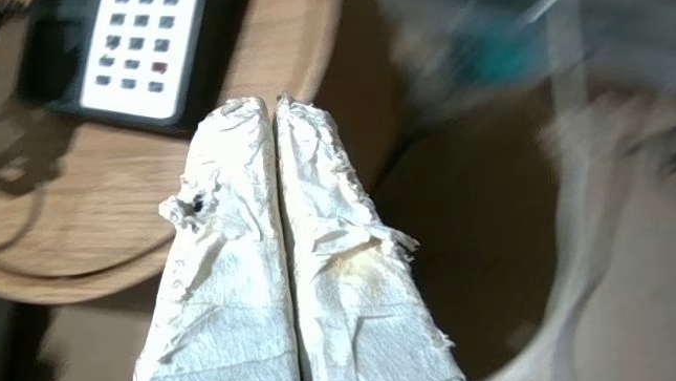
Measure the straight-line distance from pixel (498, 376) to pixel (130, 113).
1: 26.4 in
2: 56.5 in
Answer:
1
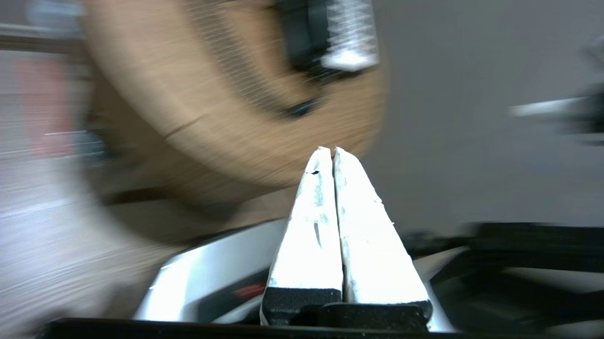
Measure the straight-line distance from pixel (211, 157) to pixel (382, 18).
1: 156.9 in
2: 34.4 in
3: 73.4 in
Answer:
2
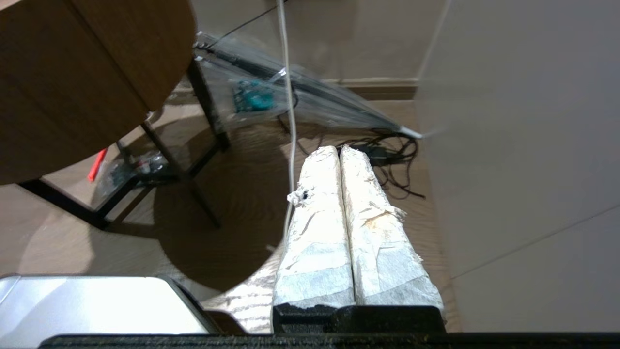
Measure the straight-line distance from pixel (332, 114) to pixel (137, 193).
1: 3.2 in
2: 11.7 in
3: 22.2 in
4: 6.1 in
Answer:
3
